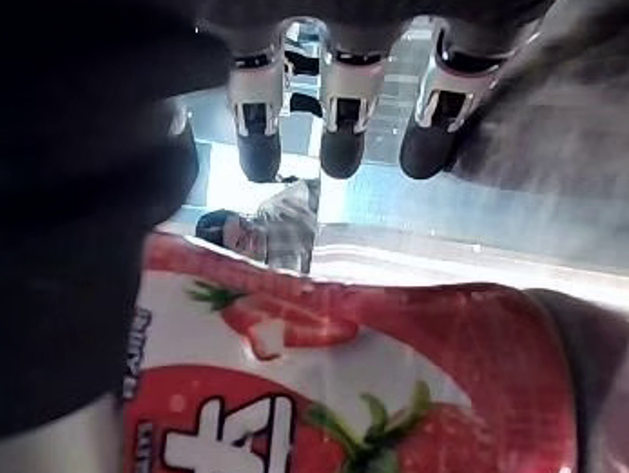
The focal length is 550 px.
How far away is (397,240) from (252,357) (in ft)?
0.470

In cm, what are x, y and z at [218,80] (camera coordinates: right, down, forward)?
(-1.1, -1.8, 6.5)

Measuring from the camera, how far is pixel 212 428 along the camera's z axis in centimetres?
8.9

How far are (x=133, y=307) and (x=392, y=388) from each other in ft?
0.169

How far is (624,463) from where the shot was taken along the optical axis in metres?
0.091

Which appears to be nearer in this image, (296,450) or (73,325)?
(73,325)

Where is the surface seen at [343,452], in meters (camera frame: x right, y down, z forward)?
(0.005, 0.037, 0.093)

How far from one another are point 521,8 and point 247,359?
7.2 centimetres

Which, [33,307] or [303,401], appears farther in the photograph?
[303,401]

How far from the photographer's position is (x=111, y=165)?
54 millimetres

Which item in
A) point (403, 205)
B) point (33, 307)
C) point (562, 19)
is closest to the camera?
point (33, 307)

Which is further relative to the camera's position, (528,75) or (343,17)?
(528,75)

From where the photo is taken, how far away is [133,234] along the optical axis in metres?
0.059

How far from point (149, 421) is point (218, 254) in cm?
3.3

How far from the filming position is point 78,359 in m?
0.059

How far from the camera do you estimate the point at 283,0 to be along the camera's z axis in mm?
87

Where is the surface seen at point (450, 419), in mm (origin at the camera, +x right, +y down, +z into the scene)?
(24, 33, 98)

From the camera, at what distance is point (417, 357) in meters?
0.100

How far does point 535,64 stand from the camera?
0.146m

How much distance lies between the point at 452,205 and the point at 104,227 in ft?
0.467

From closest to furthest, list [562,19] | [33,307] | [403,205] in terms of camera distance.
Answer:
[33,307] → [562,19] → [403,205]

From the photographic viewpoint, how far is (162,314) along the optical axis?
3.59 inches

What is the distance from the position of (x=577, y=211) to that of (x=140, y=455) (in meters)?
0.095
